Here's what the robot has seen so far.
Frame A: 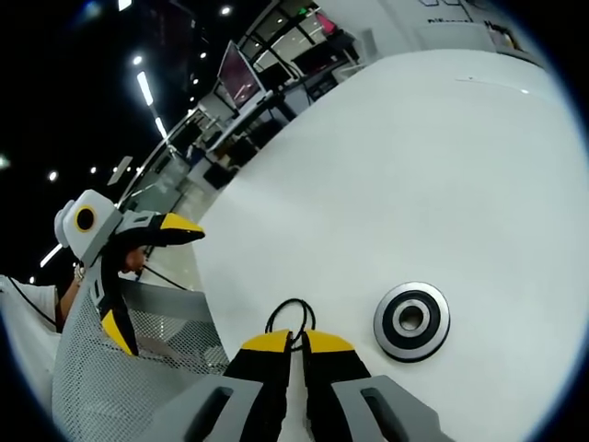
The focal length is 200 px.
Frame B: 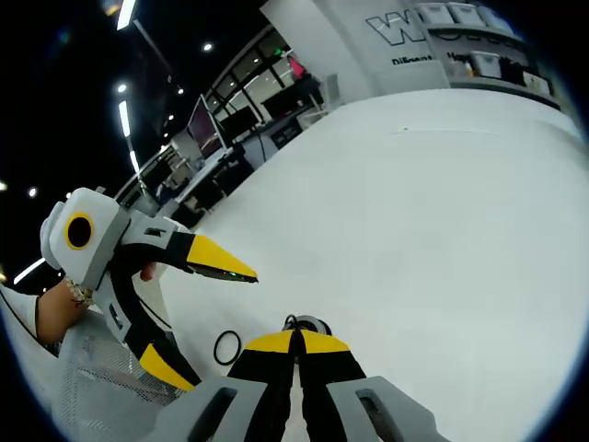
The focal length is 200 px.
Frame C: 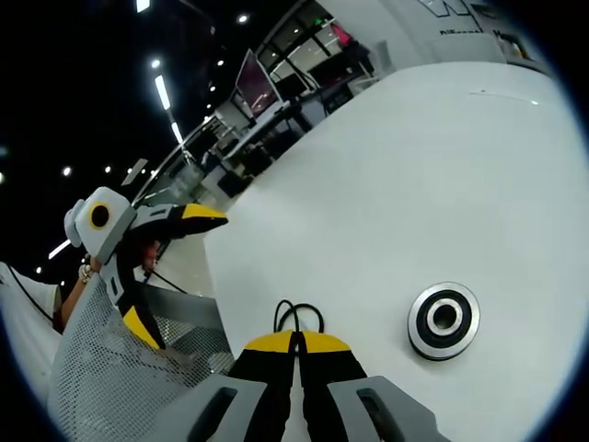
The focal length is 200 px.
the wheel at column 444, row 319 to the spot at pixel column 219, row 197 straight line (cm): 348.3
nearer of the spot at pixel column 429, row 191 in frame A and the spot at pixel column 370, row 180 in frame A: spot at pixel column 429, row 191 in frame A
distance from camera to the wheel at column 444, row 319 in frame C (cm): 6.9
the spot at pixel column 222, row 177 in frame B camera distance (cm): 233.6
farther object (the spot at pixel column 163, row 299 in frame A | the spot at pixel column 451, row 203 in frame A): spot at pixel column 163, row 299 in frame A
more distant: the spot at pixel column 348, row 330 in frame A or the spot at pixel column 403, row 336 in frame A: spot at pixel column 348, row 330 in frame A
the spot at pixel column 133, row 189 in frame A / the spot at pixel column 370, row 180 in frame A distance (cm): 523.9
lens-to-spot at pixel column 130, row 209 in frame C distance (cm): 16.4
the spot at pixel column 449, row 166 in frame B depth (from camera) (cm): 20.3
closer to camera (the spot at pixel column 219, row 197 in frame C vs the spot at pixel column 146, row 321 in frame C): spot at pixel column 146, row 321 in frame C
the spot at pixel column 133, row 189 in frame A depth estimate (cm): 338.9
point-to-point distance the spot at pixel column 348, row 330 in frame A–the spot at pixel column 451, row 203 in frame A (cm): 12.1
